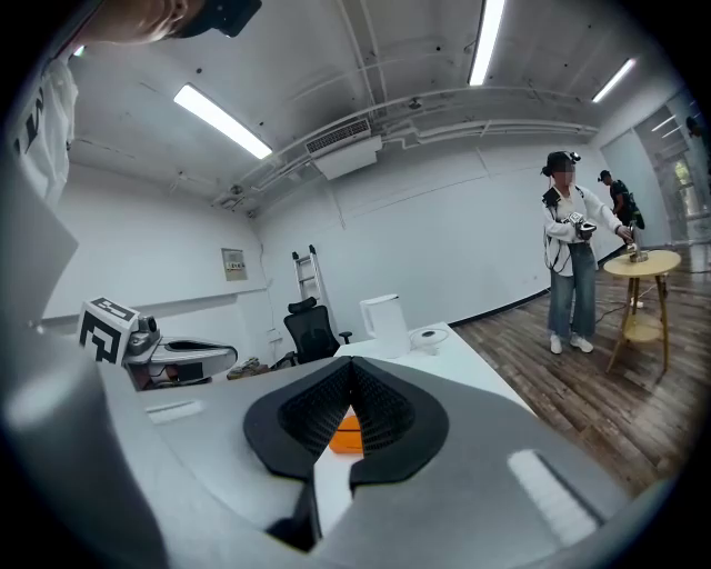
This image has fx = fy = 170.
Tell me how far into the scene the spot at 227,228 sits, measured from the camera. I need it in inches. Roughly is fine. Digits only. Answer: 90
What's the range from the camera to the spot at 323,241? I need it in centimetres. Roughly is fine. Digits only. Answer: 257
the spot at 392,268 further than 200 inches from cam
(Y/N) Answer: N
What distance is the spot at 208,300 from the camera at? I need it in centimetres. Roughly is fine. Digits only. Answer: 184
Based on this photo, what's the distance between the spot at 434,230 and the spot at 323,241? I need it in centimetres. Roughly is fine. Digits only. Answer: 165
